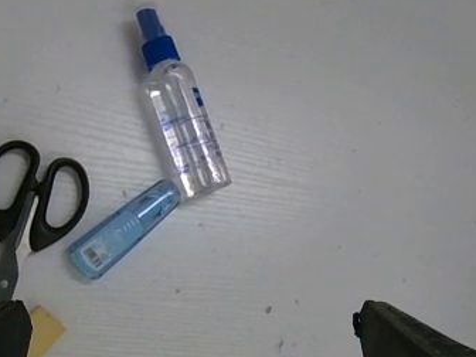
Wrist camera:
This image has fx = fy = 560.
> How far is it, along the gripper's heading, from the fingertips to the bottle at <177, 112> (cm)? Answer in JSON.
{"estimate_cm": 21.5}
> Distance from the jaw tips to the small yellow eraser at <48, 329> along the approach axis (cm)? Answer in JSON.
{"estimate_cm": 9.0}
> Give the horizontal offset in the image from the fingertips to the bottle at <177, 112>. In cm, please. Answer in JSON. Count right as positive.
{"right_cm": -1.8}
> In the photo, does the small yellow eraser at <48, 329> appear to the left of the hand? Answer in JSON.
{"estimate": true}
